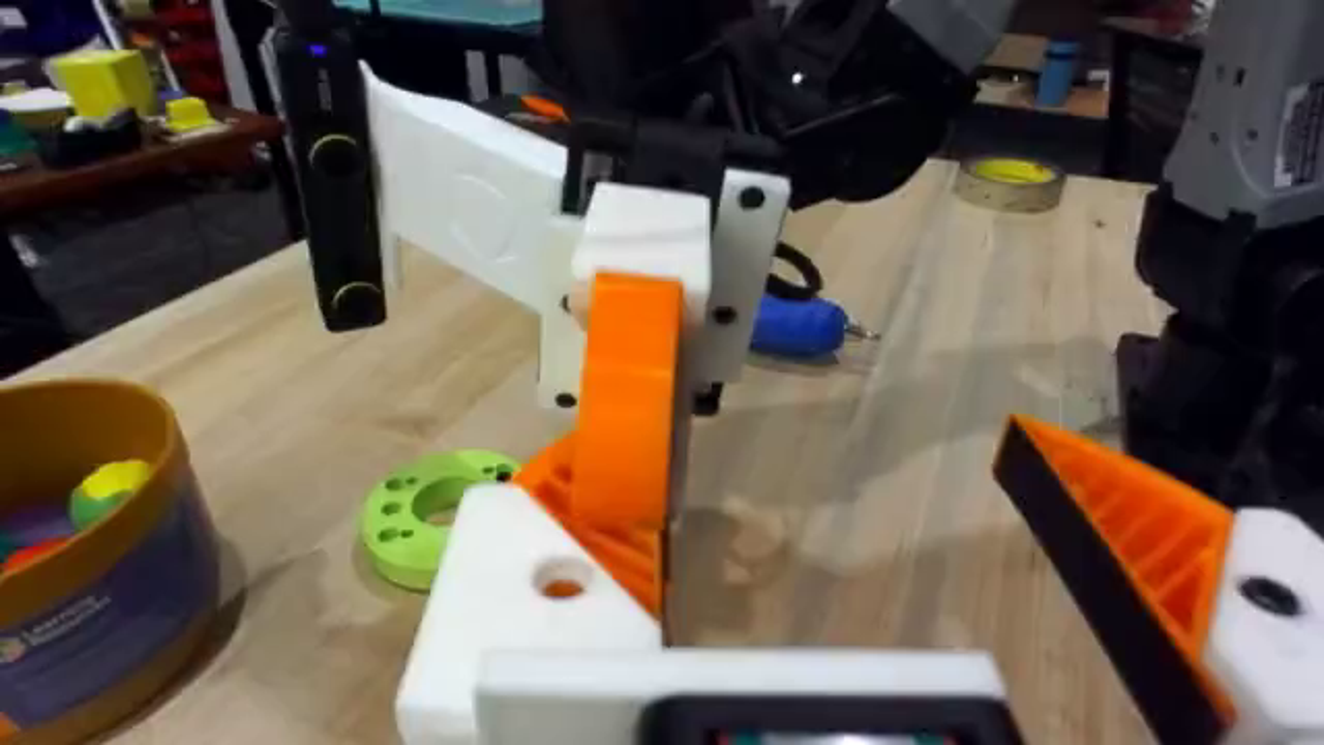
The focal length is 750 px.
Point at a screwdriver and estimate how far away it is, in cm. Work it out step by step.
Location: (801, 328)
Edge pixels: (813, 357), (818, 299)
Apparent span = √((818 - 813)² + (357 - 299)²) = 58 px
Physical span ≈ 3.9 cm
Depth = focal length × physical span / apparent span = 750 × 3.9 / 58 = 50.4 cm
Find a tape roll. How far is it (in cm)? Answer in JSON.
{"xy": [1008, 185], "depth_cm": 75.1}
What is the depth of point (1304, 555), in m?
0.116
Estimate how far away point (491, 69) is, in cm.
250.9
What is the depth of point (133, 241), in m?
2.973
